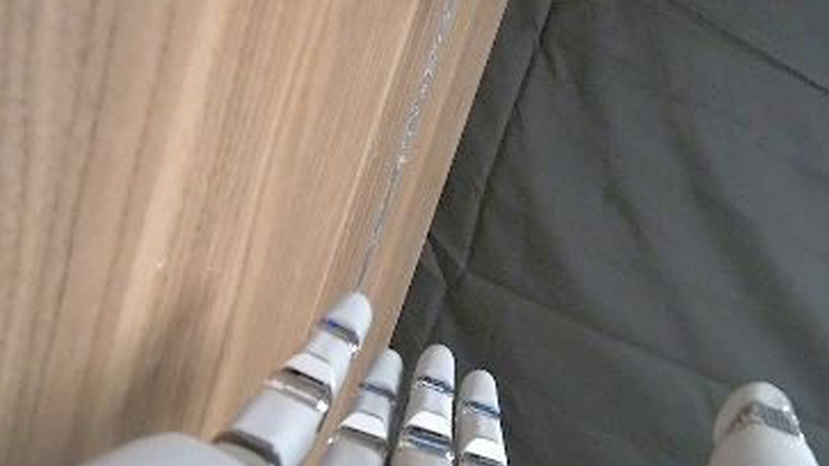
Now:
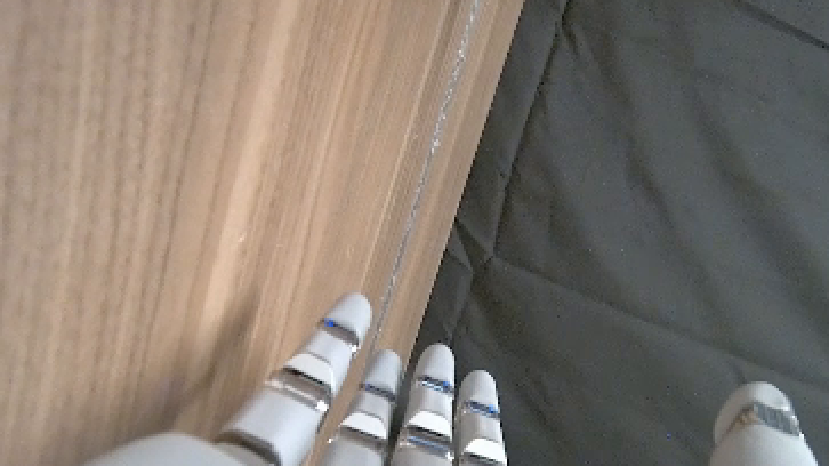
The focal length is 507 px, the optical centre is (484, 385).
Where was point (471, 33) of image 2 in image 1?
[440, 50]
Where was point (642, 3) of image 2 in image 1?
[620, 25]
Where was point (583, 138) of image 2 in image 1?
[559, 156]
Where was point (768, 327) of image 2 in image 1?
[738, 350]
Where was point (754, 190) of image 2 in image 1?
[726, 214]
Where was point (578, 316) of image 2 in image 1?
[551, 333]
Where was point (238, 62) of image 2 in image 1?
[147, 86]
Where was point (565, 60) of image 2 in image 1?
[542, 77]
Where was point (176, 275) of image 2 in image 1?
[77, 305]
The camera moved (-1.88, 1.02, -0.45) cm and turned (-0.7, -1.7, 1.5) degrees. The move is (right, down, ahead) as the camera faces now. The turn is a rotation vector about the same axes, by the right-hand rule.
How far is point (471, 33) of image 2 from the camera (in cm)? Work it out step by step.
Same point in image 1: (440, 50)
Lens distortion: small, but non-square pixels can throw off triangulation
Estimated depth ≈ 39.7 cm
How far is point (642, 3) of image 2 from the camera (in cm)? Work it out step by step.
Same point in image 1: (620, 25)
Lens distortion: small, but non-square pixels can throw off triangulation
Estimated depth ≈ 62.9 cm
